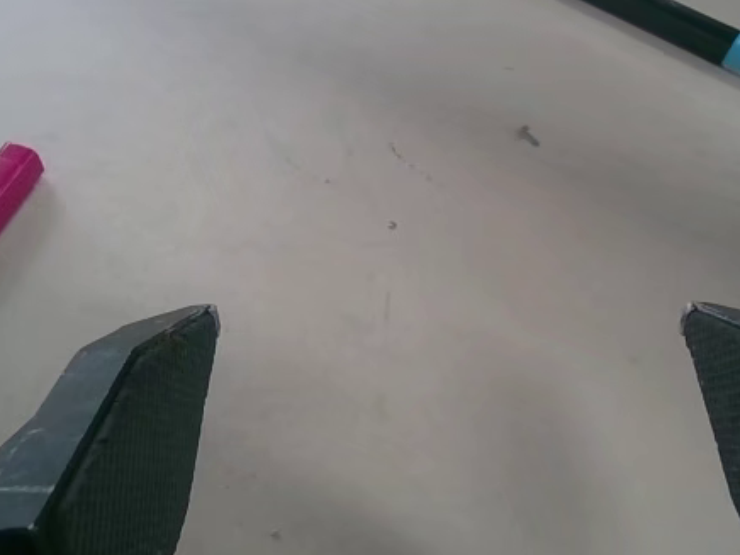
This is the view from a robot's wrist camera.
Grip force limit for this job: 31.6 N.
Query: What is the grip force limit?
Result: 31.6 N
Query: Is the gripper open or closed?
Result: Open
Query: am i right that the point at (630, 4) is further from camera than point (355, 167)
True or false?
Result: True.
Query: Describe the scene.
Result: Two dark gripper fingers with ribbed inner faces reach over a pale, scuffed surface. A bright pink object pokes in at the left edge, and a black, pen-like object with a light blue part is cut off at the top right. The middle of the surface is empty apart from small marks and specks.
